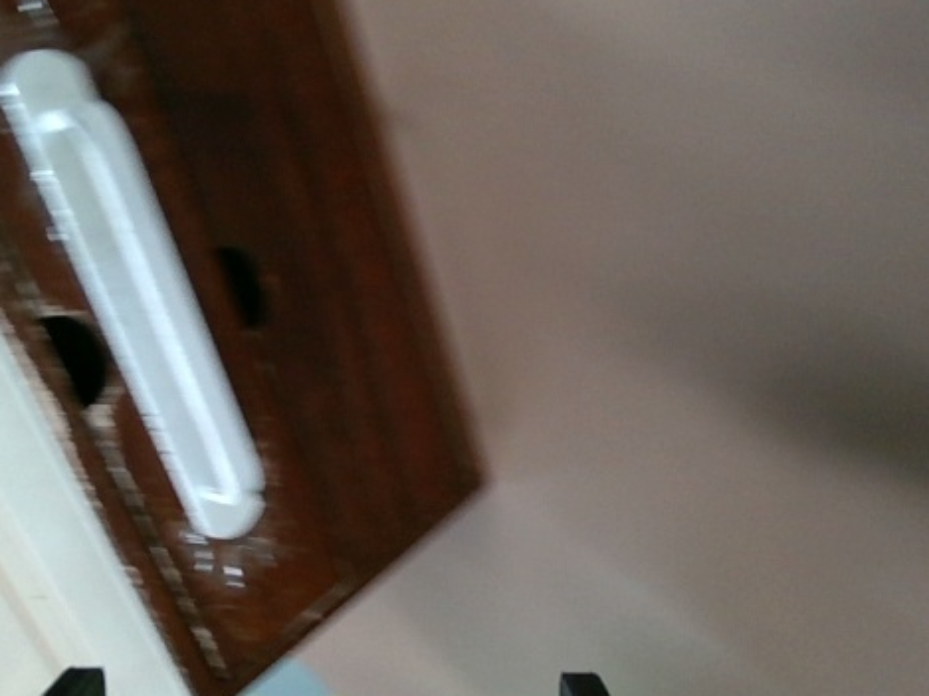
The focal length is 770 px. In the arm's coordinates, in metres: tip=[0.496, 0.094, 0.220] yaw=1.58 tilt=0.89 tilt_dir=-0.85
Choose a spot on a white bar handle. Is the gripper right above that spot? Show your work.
White bar handle: pixel (131, 290)
Where the gripper would land: (724, 273)
Gap right in the picture: about -0.176 m
Gap up in the picture: about -0.016 m
Picture right, in the arm's axes = (cos(yaw), sin(yaw)) = (cos(1.58), sin(1.58)) = (-0.009, 1.000)
Picture up, in the arm's axes = (-sin(yaw), cos(yaw)) = (-1.000, -0.009)
Move = gap right * picture right + gap up * picture up = -0.176 * (-0.009, 1.000) + (-0.016) * (-1.000, -0.009) = (0.018, -0.176) m
Goal = tip + move = (0.496, 0.094) + (0.018, -0.176) = (0.514, -0.082) m
Length of the move = sqrt(0.018^2 + (-0.176)^2) = 0.177 m
Lined up (within 0.02 m)? 0.177 >= 0.02, so no
